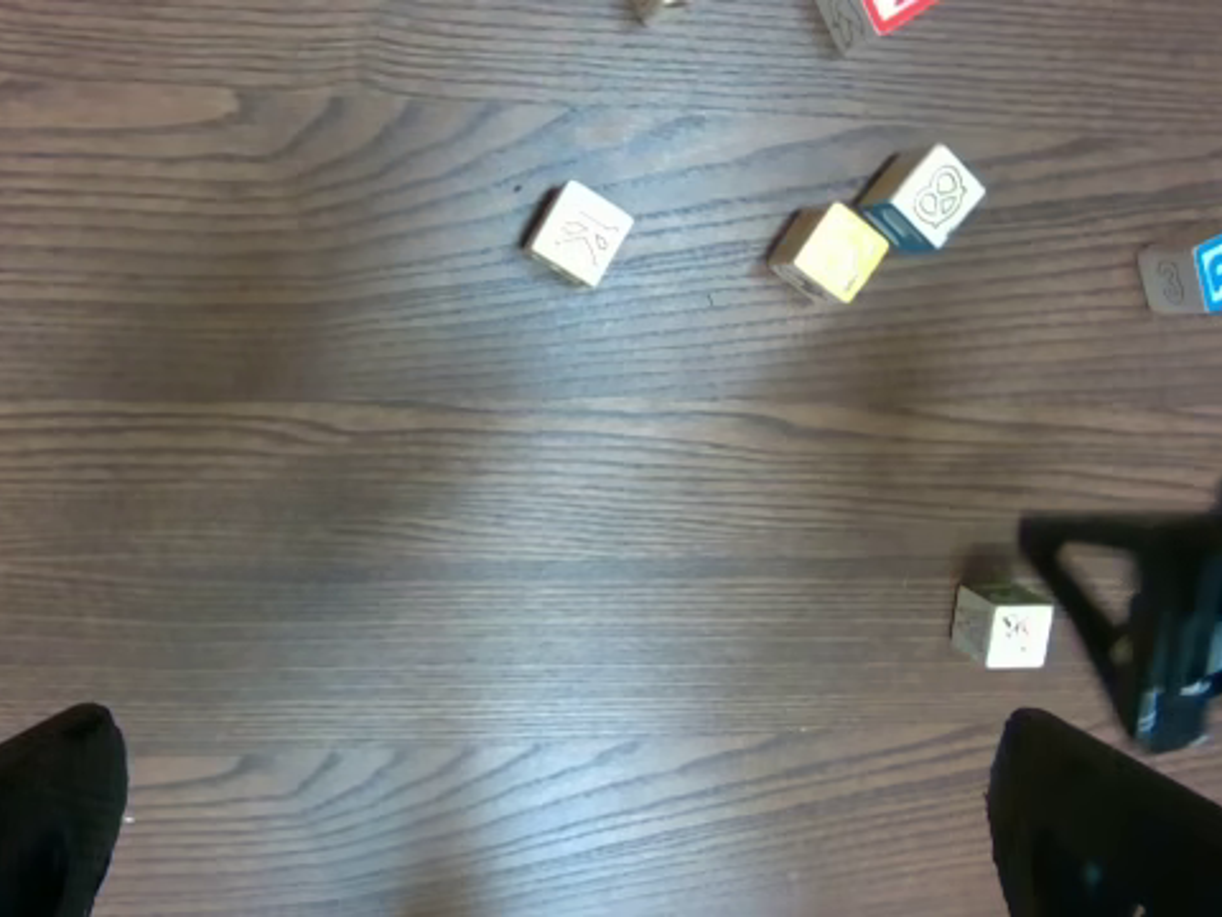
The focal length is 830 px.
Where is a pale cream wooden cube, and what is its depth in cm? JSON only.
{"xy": [584, 227], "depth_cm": 31.4}
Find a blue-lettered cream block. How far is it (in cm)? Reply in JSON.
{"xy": [1207, 271], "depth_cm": 34.7}
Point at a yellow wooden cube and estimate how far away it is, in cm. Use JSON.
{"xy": [828, 255], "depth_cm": 32.7}
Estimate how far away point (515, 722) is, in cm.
38.6
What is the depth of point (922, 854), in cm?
43.1
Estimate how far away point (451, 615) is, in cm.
37.1
